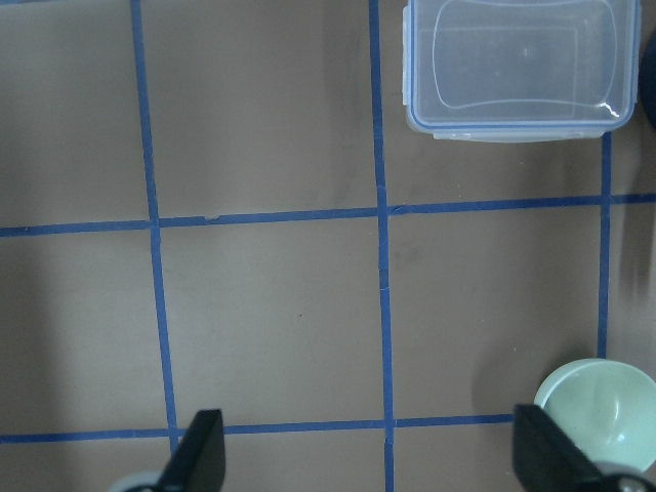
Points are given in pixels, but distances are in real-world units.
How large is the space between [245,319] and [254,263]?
0.06m

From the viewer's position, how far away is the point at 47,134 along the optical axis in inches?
19.72

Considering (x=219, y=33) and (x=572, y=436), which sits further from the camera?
(x=572, y=436)

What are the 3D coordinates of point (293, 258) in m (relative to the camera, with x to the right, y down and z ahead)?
(-0.039, 0.012, 0.514)

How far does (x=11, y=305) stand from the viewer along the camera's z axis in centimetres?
52.2

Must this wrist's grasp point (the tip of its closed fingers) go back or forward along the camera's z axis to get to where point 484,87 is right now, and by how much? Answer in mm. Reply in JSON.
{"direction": "forward", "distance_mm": 265}

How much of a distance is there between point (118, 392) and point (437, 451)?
0.36 meters

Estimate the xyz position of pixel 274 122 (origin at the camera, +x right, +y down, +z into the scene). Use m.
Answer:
(-0.058, -0.131, 0.497)

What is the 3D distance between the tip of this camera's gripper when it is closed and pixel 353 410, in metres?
0.39

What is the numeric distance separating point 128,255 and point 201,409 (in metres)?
0.19

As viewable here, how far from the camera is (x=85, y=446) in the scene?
0.54 m

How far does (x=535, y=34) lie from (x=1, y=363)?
647mm

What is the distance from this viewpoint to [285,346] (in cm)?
52.5

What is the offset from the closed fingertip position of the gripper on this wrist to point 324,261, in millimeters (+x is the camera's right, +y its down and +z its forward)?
(-18, -42, 354)

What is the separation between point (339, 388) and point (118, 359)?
0.25 m

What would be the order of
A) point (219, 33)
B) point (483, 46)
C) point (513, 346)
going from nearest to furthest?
point (483, 46) → point (219, 33) → point (513, 346)

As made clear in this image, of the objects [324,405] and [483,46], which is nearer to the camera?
[483,46]

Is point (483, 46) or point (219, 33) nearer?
point (483, 46)

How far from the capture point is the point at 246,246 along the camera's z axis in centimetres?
51.2

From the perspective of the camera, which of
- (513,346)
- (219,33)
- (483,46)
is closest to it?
(483,46)

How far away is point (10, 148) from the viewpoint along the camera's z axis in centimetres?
50.3

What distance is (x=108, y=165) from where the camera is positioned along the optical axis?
1.654 ft

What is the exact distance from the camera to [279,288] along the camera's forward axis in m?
0.52

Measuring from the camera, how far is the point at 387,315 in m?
0.52

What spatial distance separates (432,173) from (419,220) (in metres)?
0.05

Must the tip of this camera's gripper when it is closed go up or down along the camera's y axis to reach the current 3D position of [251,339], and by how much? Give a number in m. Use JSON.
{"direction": "down", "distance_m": 0.044}

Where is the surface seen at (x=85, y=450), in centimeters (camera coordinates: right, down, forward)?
(-27.8, 23.2, 54.1)
